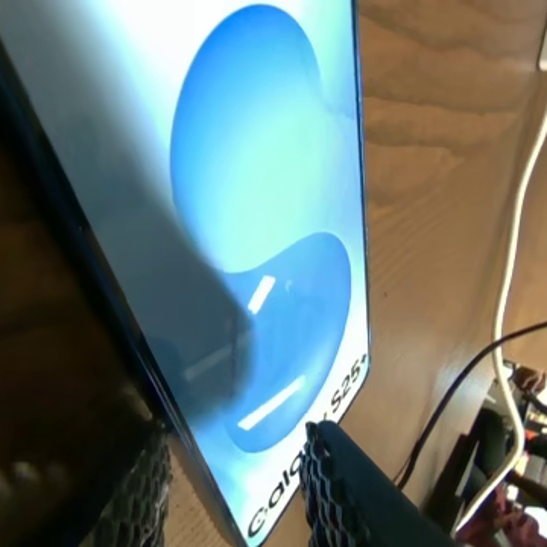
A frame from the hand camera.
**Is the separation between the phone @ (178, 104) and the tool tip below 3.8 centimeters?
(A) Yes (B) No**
(B)

